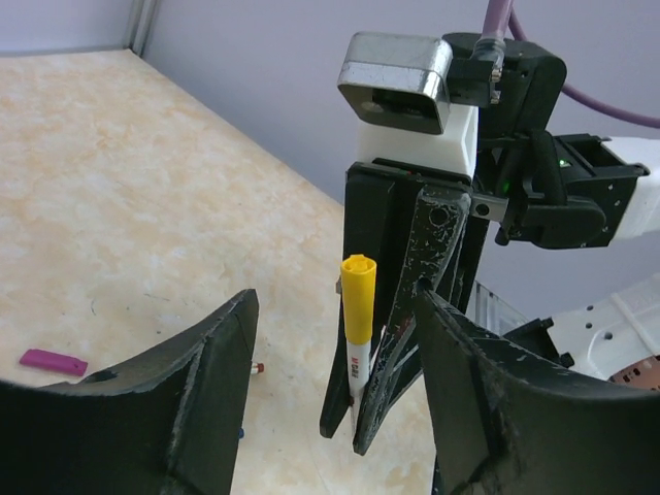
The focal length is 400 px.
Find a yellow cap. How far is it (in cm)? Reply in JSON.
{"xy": [358, 268], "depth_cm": 13.8}
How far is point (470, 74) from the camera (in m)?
0.149
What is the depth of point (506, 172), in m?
0.267
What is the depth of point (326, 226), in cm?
62.7
